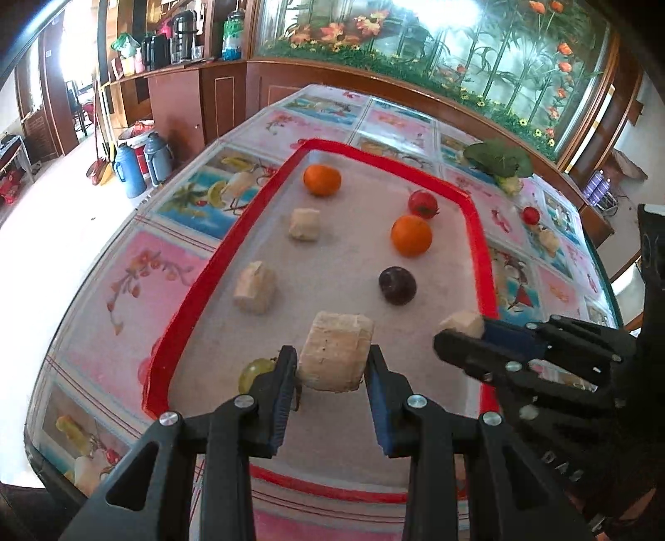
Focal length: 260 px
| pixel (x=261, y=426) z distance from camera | 6.9 cm |
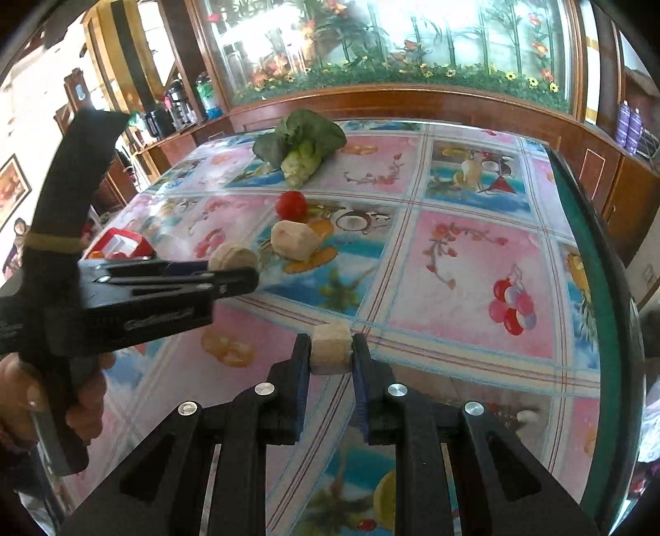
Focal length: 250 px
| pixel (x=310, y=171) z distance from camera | 28.6 cm |
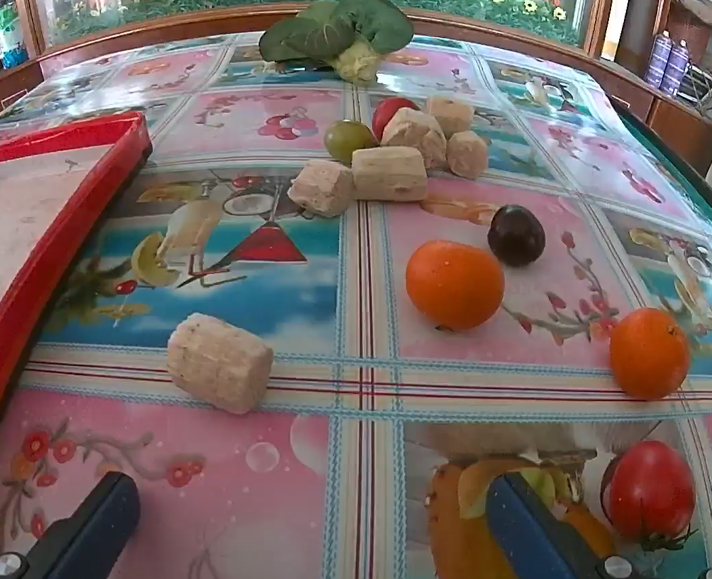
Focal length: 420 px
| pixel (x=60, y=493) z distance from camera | 9.1 cm |
